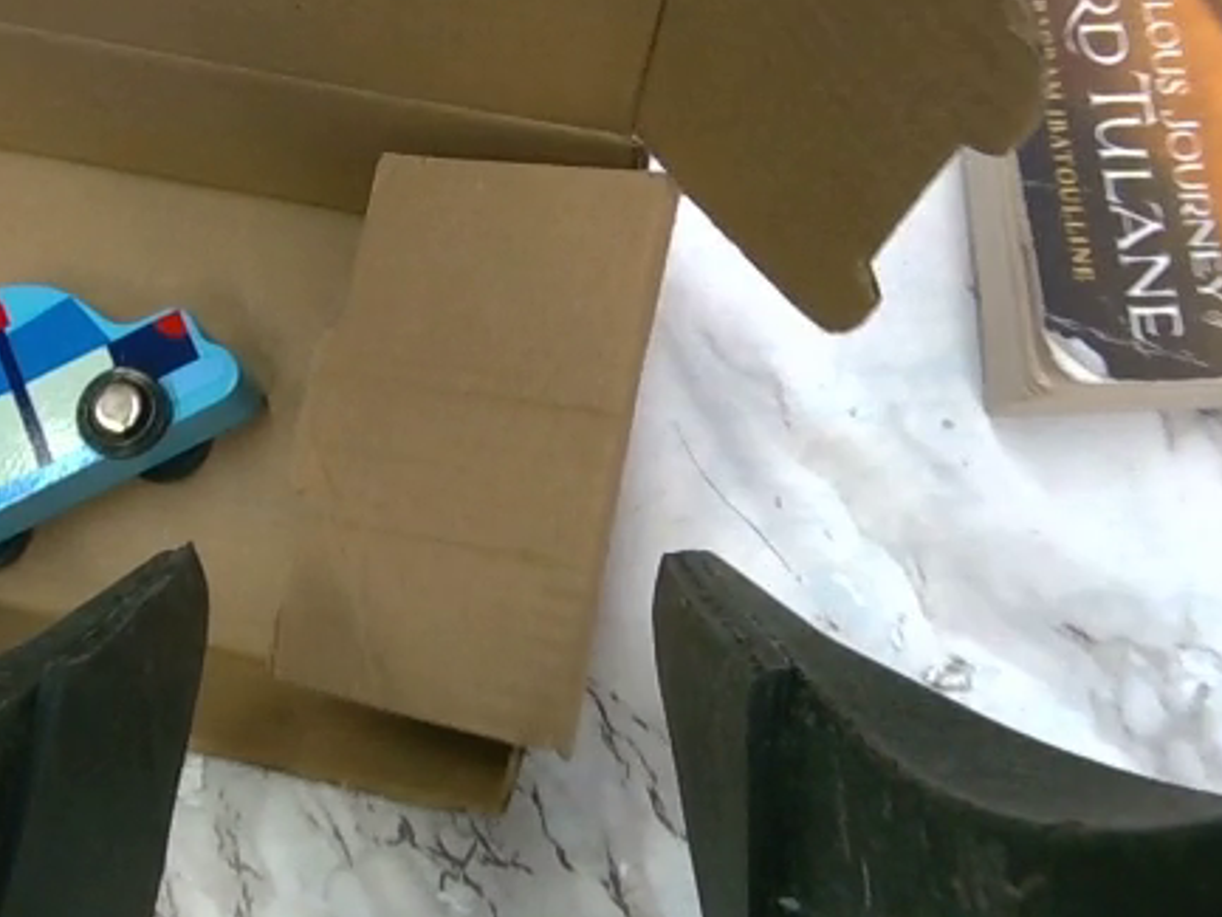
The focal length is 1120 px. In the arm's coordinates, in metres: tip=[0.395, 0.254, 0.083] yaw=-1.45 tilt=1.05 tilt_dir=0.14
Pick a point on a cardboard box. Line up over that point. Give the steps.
Cardboard box: pixel (309, 49)
Where the gripper would land: (436, 575)
Offset right in the picture ~ -0.018 m
Offset up in the picture ~ 0.078 m
Picture right, in the arm's axes = (cos(yaw), sin(yaw)) = (cos(-1.45), sin(-1.45)) = (0.121, -0.993)
Picture up, in the arm's axes = (-sin(yaw), cos(yaw)) = (0.993, 0.121)
Move = offset right * picture right + offset up * picture up = -0.018 * (0.121, -0.993) + 0.078 * (0.993, 0.121) = (0.075, 0.027) m
Target = tip + move = (0.395, 0.254) + (0.075, 0.027) = (0.470, 0.281) m
Distance to move = sqrt(0.075**2 + 0.027**2) = 0.080 m
Lined up to begin with (within 0.02 m)? 0.080 >= 0.02, so no
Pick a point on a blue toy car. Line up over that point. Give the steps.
Blue toy car: pixel (52, 402)
Where the gripper would land: (436, 575)
Offset right in the picture ~ -0.070 m
Offset up in the picture ~ 0.033 m
Picture right, in the arm's axes = (cos(yaw), sin(yaw)) = (cos(-1.45), sin(-1.45)) = (0.121, -0.993)
Picture up, in the arm's axes = (-sin(yaw), cos(yaw)) = (0.993, 0.121)
Move = offset right * picture right + offset up * picture up = -0.070 * (0.121, -0.993) + 0.033 * (0.993, 0.121) = (0.024, 0.074) m
Target = tip + move = (0.395, 0.254) + (0.024, 0.074) = (0.419, 0.328) m
Distance to move = sqrt(0.024**2 + 0.074**2) = 0.078 m
Lined up to begin with (within 0.02 m)? 0.078 >= 0.02, so no
